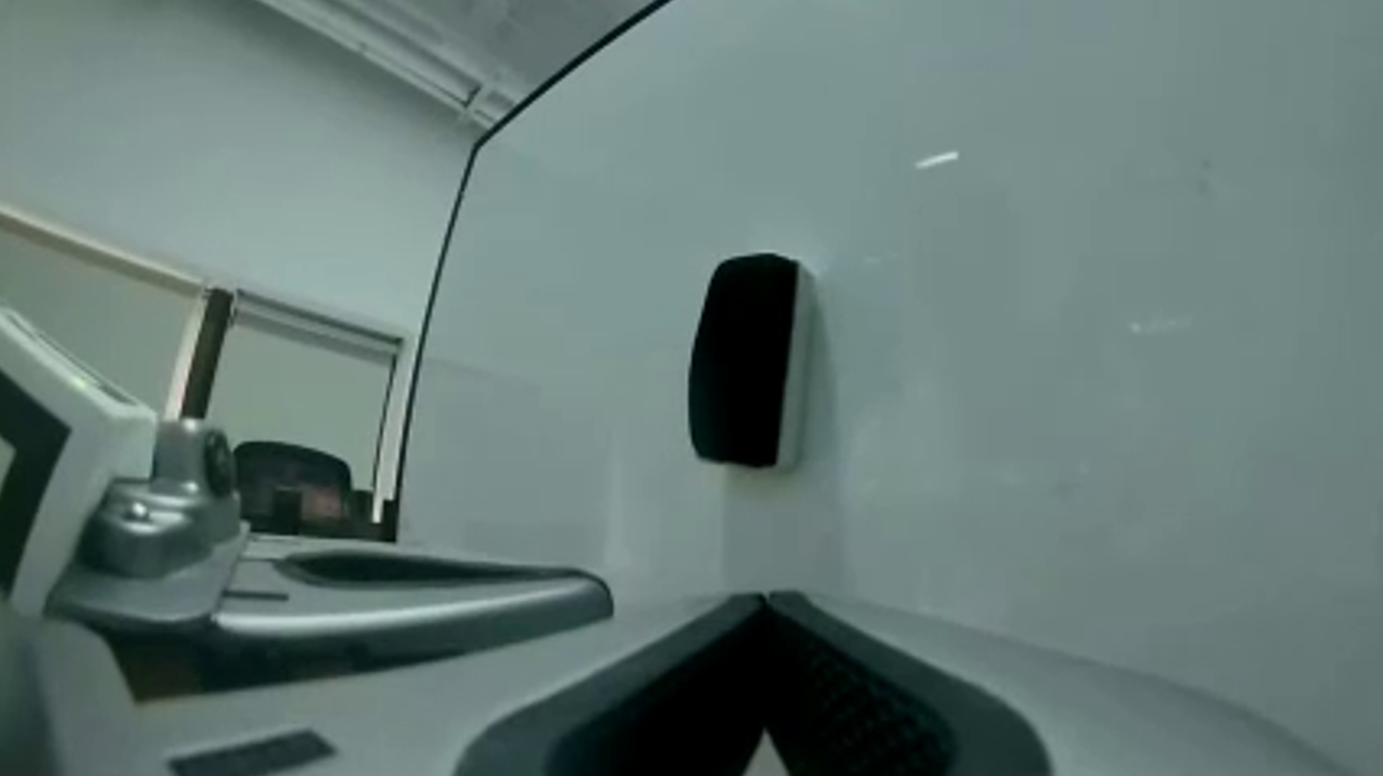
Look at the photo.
1. Compute the real length of the dark block at <741, 362>. Use centimeters.
10.9 cm.
2. Hey, how wide's the dark block at <741, 362>? Use centimeters.
5.8 cm.
